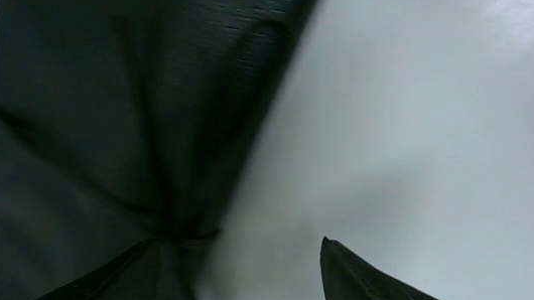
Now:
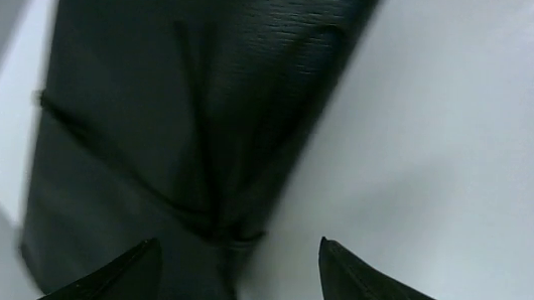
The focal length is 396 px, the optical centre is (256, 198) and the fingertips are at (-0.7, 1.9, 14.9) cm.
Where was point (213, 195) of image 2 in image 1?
[165, 193]
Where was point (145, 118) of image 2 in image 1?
[93, 114]
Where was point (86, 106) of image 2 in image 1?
[29, 103]
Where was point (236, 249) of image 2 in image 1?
[191, 247]
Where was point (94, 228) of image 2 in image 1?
[44, 230]
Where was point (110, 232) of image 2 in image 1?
[60, 234]
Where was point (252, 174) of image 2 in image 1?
[204, 172]
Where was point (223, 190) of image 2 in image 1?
[174, 188]
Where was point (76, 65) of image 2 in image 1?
[17, 60]
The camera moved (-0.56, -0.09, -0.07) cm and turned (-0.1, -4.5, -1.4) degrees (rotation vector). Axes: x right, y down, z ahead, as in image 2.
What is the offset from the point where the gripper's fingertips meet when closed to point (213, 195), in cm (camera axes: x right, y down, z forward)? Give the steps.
In image 1: (165, 193)
Lens distortion: small
Without the rotation = (165, 193) rotated by (0.1, 4.5, 1.4) degrees = (197, 191)
Disparity in x = 197 - 213 = -16 px
Pixels from centre = 197 - 256 = -59 px
Depth = (focal length × move right - pixels from centre × move ahead) / disparity = (396 × (-0.56) - (-59) × (-0.07)) / (-16) = (-221.76 - 4.13) / (-16) = -225.89 / (-16) = 14.1 cm
Right of the camera = (x - centre x) × depth / focal length = (213 - 256) × 14.1 / 396 = -1.5 cm
Down from the camera = (y - centre y) × depth / focal length = (195 - 198) × 14.1 / 396 = -0.1 cm
From the fingertips = (right, down, depth) - fingertips = (-1.5, -0.1, 14.1) - (-0.7, 1.9, 14.9) = (-0.8, -2.0, -0.8) cm
Is that point where the fingertips would close? no
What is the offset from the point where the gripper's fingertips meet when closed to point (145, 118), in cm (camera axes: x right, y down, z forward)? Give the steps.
In image 1: (93, 114)
Lens distortion: small
Without the rotation = (93, 114) rotated by (0.1, 4.5, 1.4) degrees = (130, 112)
Disparity in x = 130 - 145 = -15 px
Pixels from centre = 130 - 256 = -126 px
Depth = (focal length × move right - pixels from centre × move ahead) / disparity = (396 × (-0.56) - (-126) × (-0.07)) / (-15) = (-221.76 - 8.82) / (-15) = -230.58 / (-15) = 15.4 cm
Right of the camera = (x - centre x) × depth / focal length = (145 - 256) × 15.4 / 396 = -4.3 cm
Down from the camera = (y - centre y) × depth / focal length = (118 - 198) × 15.4 / 396 = -3.1 cm
From the fingertips = (right, down, depth) - fingertips = (-4.3, -3.1, 15.4) - (-0.7, 1.9, 14.9) = (-3.6, -5.0, 0.5) cm
Is that point where the fingertips would close? no
